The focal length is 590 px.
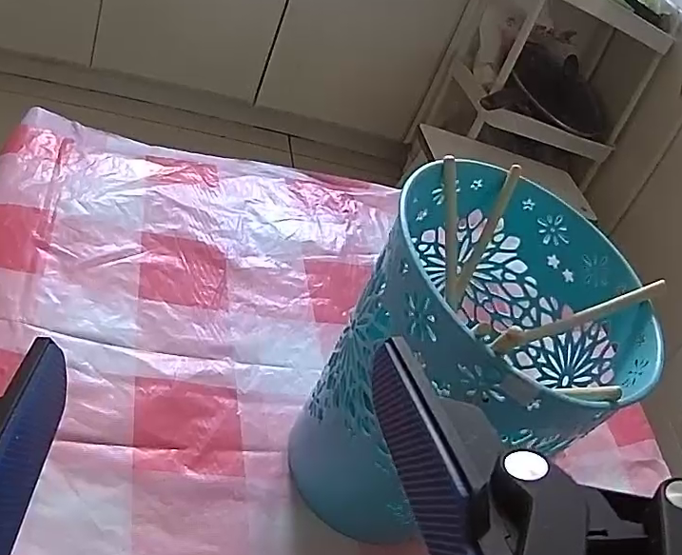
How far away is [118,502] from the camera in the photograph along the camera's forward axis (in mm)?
243

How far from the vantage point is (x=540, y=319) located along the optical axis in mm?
289

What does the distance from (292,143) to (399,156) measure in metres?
0.270

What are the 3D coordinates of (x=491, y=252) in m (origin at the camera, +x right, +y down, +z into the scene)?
(0.077, -0.011, 0.293)

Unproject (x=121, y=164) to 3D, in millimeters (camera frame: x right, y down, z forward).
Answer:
(-160, -82, 401)

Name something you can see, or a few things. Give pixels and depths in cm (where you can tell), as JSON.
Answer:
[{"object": "teal cut-out basket", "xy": [498, 318]}, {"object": "white shelf cart", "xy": [533, 54]}, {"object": "pink checked table", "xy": [180, 302], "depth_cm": 34.1}]

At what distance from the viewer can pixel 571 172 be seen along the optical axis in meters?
1.239

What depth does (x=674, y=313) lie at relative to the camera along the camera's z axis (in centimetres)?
99.3

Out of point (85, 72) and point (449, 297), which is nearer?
point (449, 297)

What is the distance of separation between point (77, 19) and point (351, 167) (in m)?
0.697

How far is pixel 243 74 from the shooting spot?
1197 mm

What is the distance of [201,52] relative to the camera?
3.752 feet

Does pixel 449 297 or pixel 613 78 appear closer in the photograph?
pixel 449 297

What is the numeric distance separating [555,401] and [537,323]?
0.119 metres

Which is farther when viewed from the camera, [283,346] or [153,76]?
[153,76]

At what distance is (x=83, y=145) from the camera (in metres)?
0.400

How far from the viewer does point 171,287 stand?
345 mm

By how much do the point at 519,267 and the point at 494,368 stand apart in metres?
0.127
